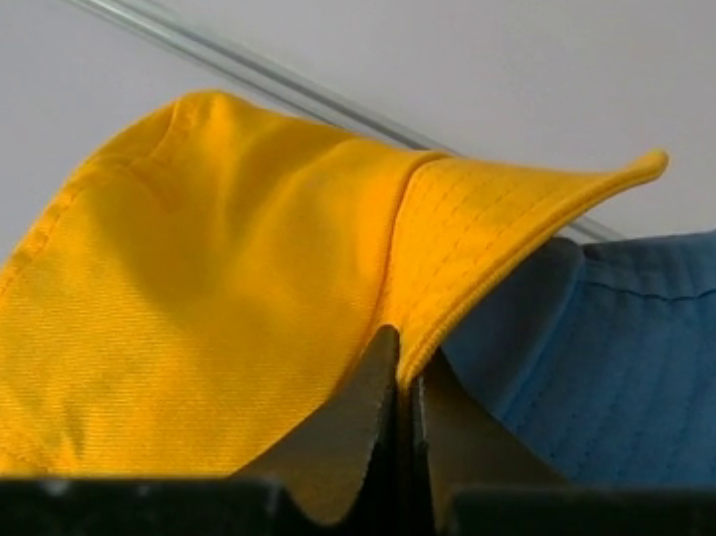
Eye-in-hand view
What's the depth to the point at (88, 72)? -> 80.5 centimeters.
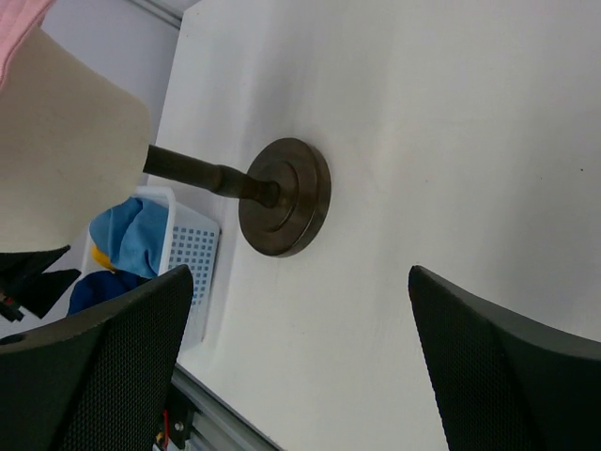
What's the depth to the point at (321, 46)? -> 49.0 centimeters.
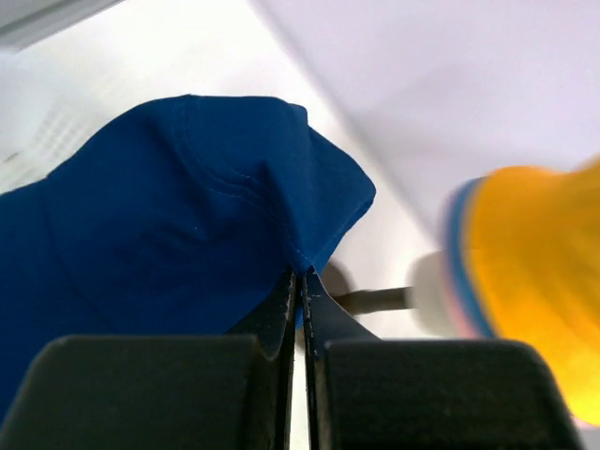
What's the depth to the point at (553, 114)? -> 58.3 centimeters.
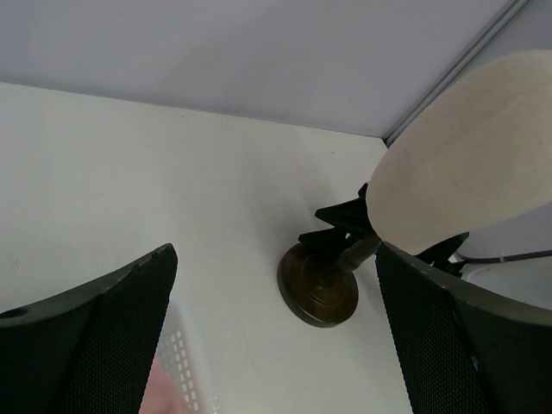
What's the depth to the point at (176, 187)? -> 58.1 centimeters.
